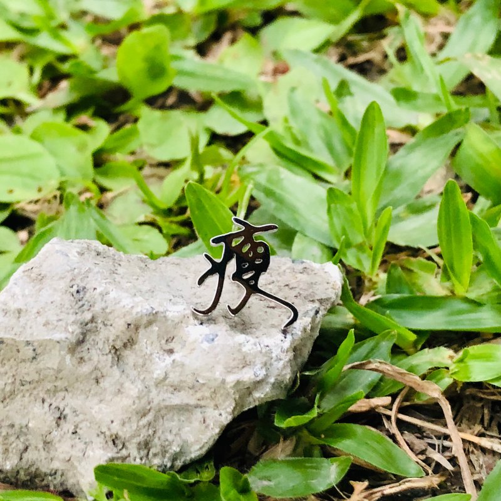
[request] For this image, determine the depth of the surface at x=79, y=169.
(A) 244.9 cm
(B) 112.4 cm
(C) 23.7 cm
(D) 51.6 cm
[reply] (C)
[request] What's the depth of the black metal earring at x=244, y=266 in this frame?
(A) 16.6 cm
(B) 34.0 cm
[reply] (A)
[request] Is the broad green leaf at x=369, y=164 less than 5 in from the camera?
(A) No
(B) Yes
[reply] (A)
